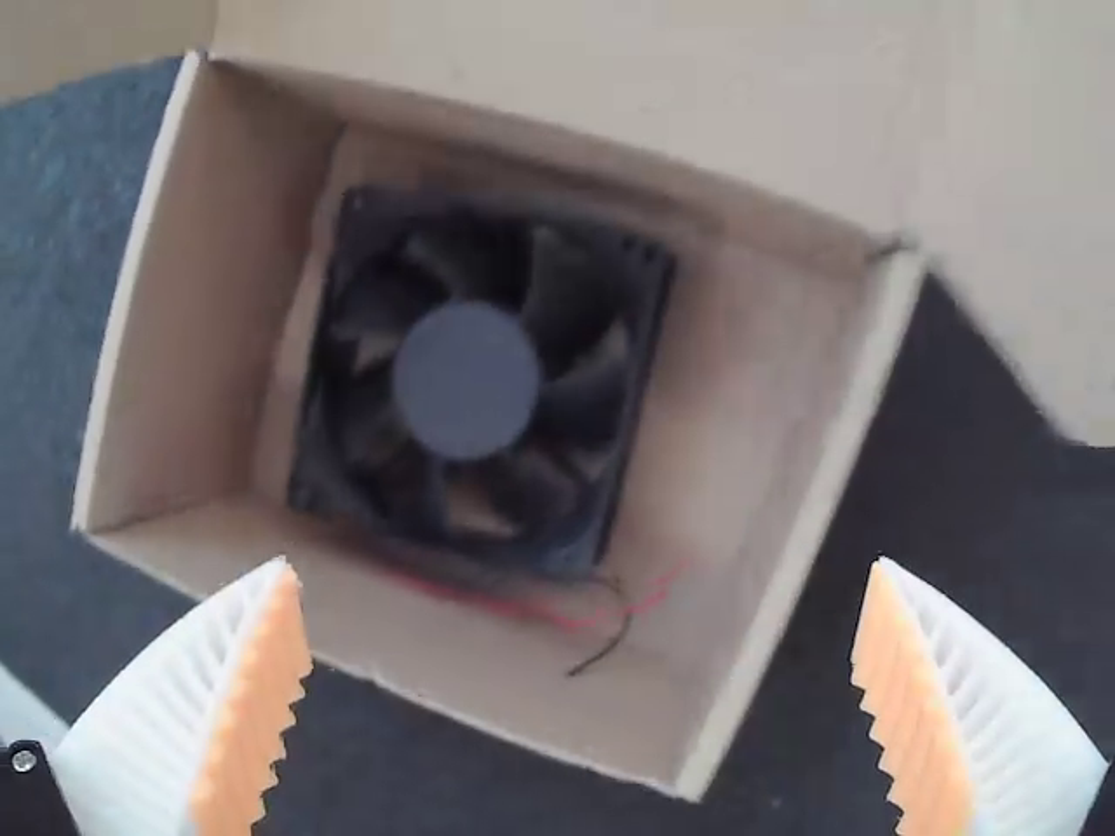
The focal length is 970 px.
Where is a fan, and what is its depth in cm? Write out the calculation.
Position in the image: (485, 335)
Opposite edges: (437, 544), (512, 213)
Size in pixels = √((512 − 437)² + (544 − 213)²) = 339 px
Real size ≈ 9.5 cm
Depth = focal length × real size ÷ size in pixels = 970 × 9.5 ÷ 339 = 27.2 cm
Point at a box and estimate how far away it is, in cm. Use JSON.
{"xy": [776, 138], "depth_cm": 18.0}
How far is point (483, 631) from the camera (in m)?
0.262
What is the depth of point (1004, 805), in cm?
9.1
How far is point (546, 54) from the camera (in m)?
0.184
